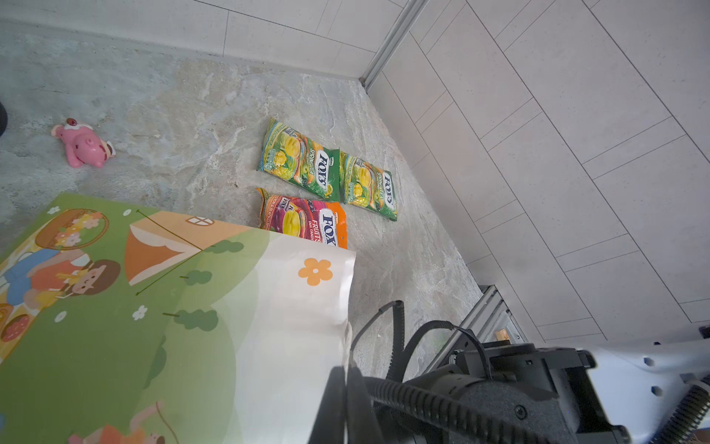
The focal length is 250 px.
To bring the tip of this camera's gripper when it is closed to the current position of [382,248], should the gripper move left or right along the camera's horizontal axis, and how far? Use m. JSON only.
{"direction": "right", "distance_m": 0.088}

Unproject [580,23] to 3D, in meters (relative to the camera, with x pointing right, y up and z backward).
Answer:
(0.468, 0.393, -0.488)

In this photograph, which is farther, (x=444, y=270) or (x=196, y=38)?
(x=444, y=270)

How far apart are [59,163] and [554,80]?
87.0 centimetres

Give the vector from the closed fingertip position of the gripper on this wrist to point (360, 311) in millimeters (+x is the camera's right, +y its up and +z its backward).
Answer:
(33, -79, -361)

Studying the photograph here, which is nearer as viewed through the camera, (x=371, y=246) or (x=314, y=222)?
(x=314, y=222)

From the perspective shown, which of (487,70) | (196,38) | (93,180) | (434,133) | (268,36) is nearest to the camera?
(93,180)

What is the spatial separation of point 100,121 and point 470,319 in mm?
789

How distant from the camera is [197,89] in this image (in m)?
0.454

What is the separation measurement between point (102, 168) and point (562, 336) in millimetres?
1017

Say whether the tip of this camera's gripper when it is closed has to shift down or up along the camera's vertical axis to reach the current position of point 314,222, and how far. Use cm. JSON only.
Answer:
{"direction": "up", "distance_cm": 7.5}

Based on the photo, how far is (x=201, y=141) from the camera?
41.9 cm

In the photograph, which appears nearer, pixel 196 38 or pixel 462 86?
pixel 196 38

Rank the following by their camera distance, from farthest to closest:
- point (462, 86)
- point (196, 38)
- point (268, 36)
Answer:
1. point (462, 86)
2. point (268, 36)
3. point (196, 38)

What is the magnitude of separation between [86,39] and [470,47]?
0.769 metres

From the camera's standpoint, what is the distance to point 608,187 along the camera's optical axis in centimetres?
52.2

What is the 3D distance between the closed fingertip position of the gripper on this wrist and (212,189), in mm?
386

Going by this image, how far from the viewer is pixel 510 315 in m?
0.717

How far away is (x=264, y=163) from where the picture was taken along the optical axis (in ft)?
1.510

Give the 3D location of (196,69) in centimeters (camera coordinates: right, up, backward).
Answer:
(-28.0, 29.8, -47.0)

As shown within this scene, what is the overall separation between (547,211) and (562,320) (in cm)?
27.6

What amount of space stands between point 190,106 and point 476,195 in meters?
0.711

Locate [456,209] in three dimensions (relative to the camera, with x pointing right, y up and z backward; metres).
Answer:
(0.347, 0.077, -0.752)

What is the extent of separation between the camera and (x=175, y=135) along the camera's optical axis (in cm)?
39.7

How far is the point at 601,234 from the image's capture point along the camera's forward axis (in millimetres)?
548

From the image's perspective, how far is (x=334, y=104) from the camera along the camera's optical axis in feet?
2.202

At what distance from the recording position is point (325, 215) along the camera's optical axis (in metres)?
0.470
